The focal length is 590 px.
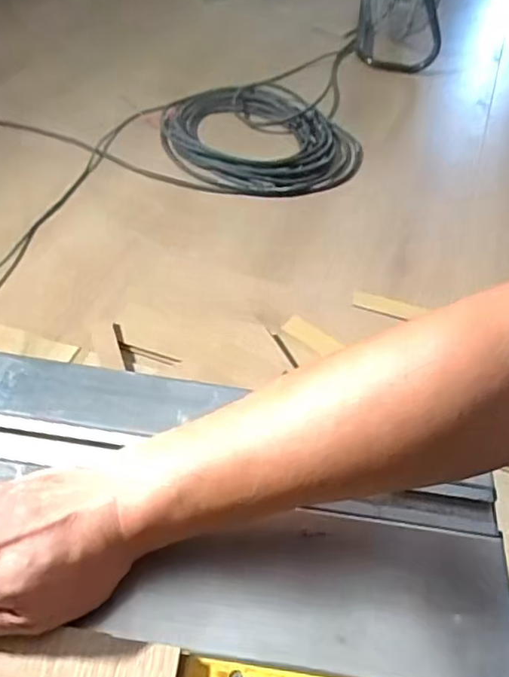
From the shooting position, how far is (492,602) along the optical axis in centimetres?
36.9

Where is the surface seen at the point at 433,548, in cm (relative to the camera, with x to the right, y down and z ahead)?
(12.0, 14.0, 39.1)

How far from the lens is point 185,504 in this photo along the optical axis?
1.058 ft

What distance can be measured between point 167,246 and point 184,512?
742 mm

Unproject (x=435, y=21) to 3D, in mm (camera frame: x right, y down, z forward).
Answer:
(526, -923, 1684)

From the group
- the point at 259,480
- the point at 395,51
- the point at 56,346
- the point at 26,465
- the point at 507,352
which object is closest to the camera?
the point at 507,352

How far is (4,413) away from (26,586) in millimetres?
164

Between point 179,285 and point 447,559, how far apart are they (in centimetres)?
64.5

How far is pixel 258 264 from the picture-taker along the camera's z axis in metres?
0.98

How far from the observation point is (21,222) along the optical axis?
116.6 cm

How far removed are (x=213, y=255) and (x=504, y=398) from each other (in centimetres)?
74.5

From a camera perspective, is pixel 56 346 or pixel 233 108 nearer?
pixel 56 346

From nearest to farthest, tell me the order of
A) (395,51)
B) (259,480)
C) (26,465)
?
(259,480), (26,465), (395,51)

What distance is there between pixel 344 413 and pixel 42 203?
1045 millimetres

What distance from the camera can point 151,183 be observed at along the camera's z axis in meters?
1.17

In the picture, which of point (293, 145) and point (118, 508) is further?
point (293, 145)

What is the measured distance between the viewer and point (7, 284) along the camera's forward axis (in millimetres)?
902

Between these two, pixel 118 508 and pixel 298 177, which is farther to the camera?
pixel 298 177

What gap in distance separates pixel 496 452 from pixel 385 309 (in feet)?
2.09

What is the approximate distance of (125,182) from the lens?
1160mm

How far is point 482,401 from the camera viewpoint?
11.03 inches

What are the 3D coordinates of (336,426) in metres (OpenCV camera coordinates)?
(0.042, 0.045, 0.301)

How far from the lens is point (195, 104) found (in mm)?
1377
